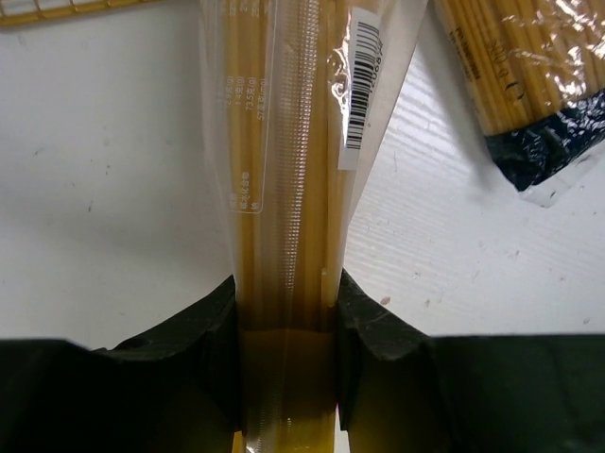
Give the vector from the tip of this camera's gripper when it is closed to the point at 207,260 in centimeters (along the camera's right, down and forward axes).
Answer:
(-4.2, -0.2, 3.1)

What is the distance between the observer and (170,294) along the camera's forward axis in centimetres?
18.1

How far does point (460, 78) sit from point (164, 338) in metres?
0.17

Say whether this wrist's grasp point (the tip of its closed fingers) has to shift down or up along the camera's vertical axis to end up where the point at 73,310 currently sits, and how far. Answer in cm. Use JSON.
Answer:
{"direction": "down", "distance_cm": 2.1}

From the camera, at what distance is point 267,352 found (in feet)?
0.35

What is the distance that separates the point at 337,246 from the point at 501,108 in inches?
4.25

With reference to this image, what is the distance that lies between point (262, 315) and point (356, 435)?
0.140 feet

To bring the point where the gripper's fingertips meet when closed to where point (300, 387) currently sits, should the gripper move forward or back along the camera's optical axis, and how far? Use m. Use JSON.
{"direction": "back", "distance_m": 0.042}

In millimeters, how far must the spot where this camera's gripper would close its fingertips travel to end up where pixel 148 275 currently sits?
75

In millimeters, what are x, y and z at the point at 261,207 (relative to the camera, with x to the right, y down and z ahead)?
(-12, -7, 104)

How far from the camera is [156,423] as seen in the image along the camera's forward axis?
0.194ft

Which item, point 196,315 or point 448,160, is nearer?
point 196,315

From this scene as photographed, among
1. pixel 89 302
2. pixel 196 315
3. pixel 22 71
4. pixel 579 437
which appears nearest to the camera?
pixel 579 437

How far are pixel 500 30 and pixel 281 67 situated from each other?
107 millimetres

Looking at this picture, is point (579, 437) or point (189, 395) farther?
point (189, 395)

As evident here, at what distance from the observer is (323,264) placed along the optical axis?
107 mm

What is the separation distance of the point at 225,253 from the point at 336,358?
89mm

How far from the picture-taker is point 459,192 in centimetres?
19.1

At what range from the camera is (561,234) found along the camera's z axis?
0.669 feet

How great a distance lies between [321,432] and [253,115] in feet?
0.31

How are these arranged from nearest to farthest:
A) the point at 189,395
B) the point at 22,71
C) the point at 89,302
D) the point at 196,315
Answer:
the point at 189,395
the point at 196,315
the point at 22,71
the point at 89,302

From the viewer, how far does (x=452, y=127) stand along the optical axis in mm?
183

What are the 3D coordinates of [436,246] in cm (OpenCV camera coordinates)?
(6.9, 0.8, 19.5)

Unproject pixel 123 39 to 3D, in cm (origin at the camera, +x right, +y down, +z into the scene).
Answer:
(-7.8, -8.3, 15.7)

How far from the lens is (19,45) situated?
153 millimetres

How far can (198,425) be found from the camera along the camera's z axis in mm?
75

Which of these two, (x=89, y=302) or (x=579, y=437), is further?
(x=89, y=302)
